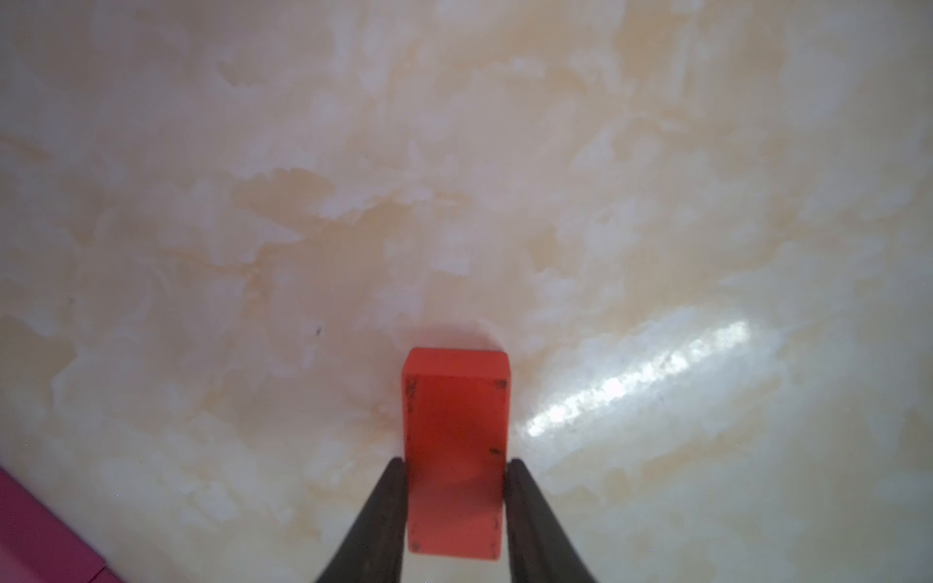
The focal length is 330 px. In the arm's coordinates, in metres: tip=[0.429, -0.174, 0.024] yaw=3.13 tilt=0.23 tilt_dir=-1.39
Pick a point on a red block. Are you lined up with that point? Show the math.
Red block: pixel (455, 443)
Going straight down, the gripper lands at: (457, 474)
Error right in the image ≈ 0.000 m
Error up in the image ≈ 0.013 m
Image right, in the arm's axes = (cos(yaw), sin(yaw)) = (cos(3.13), sin(3.13)) = (-1.000, 0.012)
Image up, in the arm's axes = (-sin(yaw), cos(yaw)) = (-0.012, -1.000)
Move = error right × image right + error up × image up = 0.000 × (-1.000, 0.012) + 0.013 × (-0.012, -1.000) = (0.000, -0.013) m
New position = tip + move = (0.429, -0.174) + (0.000, -0.013) = (0.429, -0.187) m
Length of the move = √(0.000² + (-0.013)²) = 0.013 m
Lined up (within 0.02 m)? 0.013 < 0.02, so yes
